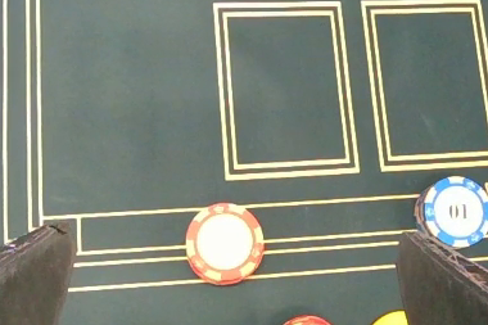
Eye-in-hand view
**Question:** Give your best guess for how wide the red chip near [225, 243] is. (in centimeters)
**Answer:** about 3.9 centimeters

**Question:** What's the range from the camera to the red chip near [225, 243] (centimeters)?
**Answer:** about 27.9 centimeters

